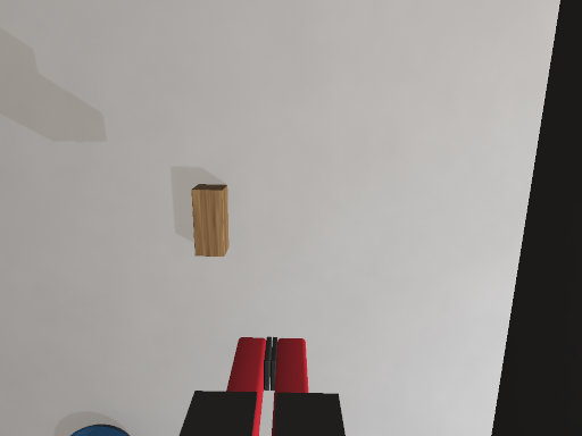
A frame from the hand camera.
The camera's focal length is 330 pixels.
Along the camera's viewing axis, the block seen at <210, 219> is 265mm out.
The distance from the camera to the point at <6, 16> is 241mm.
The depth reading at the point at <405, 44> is 251mm.
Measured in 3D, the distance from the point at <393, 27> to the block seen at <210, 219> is 204mm.
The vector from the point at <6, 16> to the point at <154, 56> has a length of 108mm.
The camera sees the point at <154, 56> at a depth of 250mm.
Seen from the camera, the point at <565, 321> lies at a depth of 541mm.
